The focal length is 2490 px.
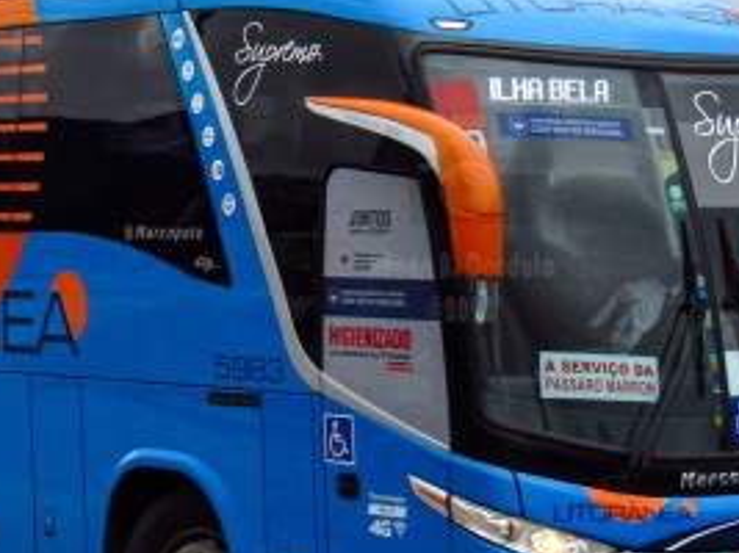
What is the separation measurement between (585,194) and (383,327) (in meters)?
1.12

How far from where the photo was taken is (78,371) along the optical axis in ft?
44.3

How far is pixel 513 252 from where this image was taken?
11.4 meters

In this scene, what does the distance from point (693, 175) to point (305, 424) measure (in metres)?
2.20

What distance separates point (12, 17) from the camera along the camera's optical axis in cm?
1421

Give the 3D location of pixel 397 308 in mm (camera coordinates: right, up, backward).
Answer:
(128, -149, -11654)

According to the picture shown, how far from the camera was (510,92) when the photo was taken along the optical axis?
38.3ft

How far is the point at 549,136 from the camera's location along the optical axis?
38.3ft

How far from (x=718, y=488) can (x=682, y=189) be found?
55.6 inches

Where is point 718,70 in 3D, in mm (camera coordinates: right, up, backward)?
(1705, 1011, -12355)

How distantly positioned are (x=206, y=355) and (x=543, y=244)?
2.08m

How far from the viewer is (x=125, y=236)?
43.3 ft

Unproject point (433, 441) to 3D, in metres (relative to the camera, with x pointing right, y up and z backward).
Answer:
(0.29, -0.76, -11.47)

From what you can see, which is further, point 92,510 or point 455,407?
point 92,510

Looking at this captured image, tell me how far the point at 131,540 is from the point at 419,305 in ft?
8.38

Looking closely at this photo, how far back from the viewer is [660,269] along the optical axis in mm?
11654

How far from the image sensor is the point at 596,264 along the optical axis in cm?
1155

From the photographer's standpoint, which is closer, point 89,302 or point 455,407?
point 455,407

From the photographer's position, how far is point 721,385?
461 inches

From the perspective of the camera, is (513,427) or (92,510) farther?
(92,510)

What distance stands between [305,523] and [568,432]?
1527 mm
